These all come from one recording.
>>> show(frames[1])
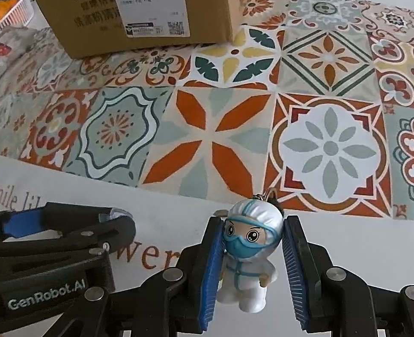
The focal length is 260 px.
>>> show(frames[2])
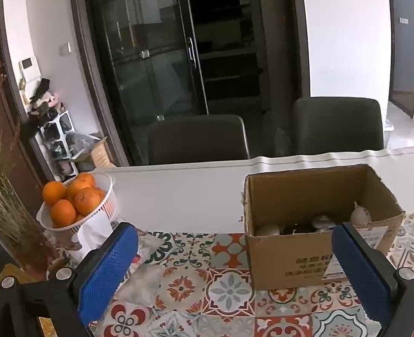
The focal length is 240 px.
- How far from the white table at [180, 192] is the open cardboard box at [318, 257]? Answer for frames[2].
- 43.9 centimetres.
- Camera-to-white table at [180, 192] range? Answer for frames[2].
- 66.4 centimetres.
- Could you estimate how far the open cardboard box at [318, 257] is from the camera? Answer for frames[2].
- 29.8 centimetres.
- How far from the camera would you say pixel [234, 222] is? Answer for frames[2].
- 52.9 centimetres.
